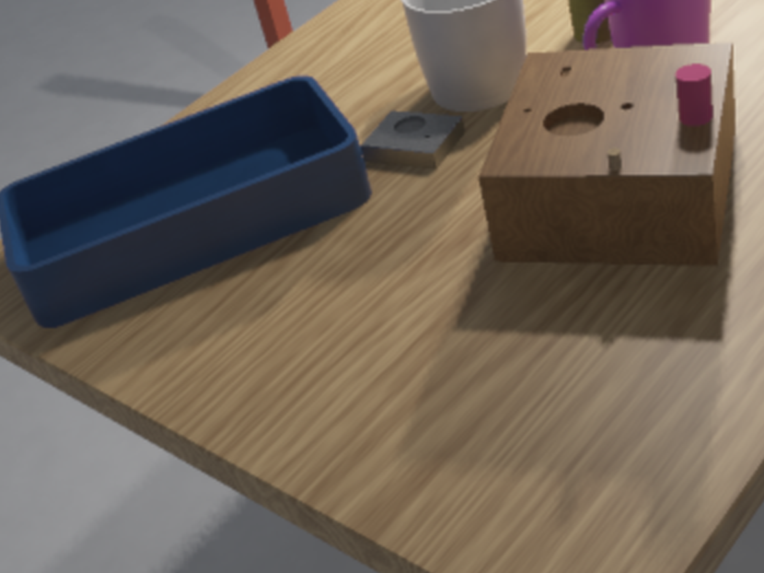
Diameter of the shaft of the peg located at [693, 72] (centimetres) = 2.2cm
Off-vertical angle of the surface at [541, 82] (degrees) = 90 degrees
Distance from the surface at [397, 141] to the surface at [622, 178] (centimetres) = 25.0cm
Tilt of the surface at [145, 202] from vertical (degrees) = 88 degrees
